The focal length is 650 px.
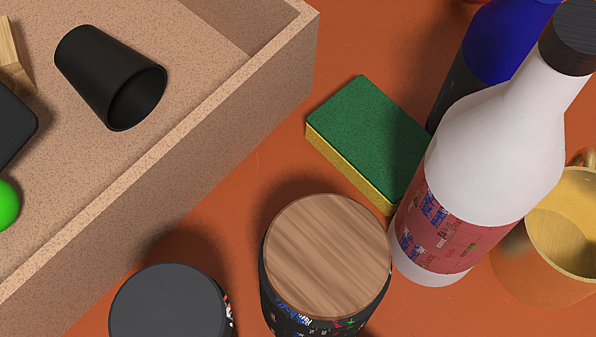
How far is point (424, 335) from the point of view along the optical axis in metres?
0.518

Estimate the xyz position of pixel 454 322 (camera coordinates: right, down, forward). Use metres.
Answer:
(0.127, 0.125, 0.523)

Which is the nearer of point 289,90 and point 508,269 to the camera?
point 508,269

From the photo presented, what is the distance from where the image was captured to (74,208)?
549mm

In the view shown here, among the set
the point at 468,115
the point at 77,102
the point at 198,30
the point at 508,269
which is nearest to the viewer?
the point at 468,115

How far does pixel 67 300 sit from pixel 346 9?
15.01 inches

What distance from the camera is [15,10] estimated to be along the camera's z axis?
63.2 centimetres

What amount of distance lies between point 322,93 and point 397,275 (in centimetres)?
18.5

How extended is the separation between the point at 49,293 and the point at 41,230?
0.369 feet

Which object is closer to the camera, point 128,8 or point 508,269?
point 508,269

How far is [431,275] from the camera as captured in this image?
50.7 cm

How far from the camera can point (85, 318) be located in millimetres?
514

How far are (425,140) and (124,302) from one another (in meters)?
0.294

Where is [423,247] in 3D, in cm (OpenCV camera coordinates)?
(9.1, 5.7, 46.8)

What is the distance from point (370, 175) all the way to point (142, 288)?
23.0 centimetres

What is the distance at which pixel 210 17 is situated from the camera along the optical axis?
619 millimetres

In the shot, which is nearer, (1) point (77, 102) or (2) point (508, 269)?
(2) point (508, 269)

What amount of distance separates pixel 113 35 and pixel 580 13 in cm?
46.1

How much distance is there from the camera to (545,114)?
0.316 m

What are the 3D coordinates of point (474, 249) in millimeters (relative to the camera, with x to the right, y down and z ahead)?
(120, 56, 441)

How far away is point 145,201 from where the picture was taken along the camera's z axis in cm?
46.9

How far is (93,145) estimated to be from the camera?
57.4 cm

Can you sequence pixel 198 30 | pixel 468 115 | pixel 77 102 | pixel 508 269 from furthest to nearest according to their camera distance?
pixel 198 30
pixel 77 102
pixel 508 269
pixel 468 115
